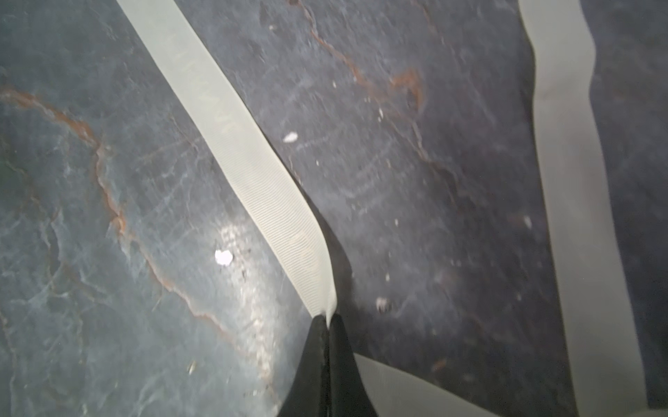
1. The spot at (408, 184) from the spot at (379, 216), distance, in centimetres? Format: JSON
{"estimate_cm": 1.9}
2. The spot at (217, 273) from the spot at (78, 184), distance, in centimetres? Format: JSON
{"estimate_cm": 8.3}
3. The spot at (574, 310) from the spot at (193, 345), distance, in centimetres? Format: JSON
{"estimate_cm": 15.9}
